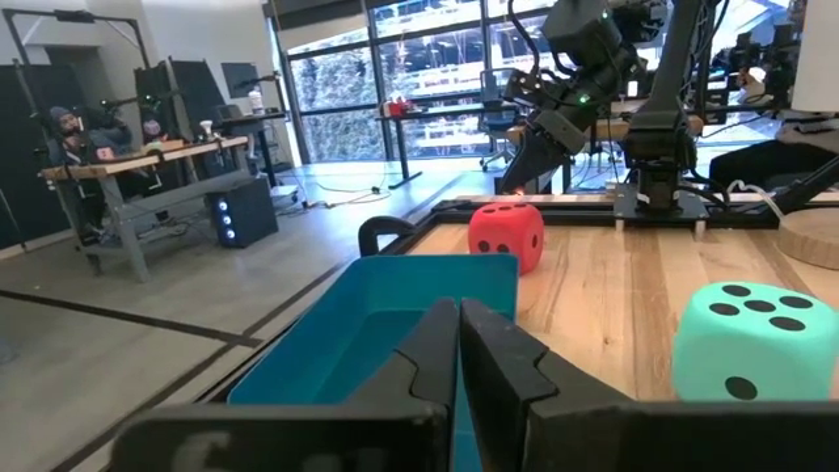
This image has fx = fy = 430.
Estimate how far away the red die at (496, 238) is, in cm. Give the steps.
True size ≈ 10.0 cm
Edge pixels: (469, 238), (543, 238)
Size in the image = 543 - 469 = 74 px
Depth = focal length * true size / size in the image = 430 * 10.0 / 74 = 58.1 cm
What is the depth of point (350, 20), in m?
4.771
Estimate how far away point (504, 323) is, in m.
0.089
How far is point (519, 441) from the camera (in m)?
0.063
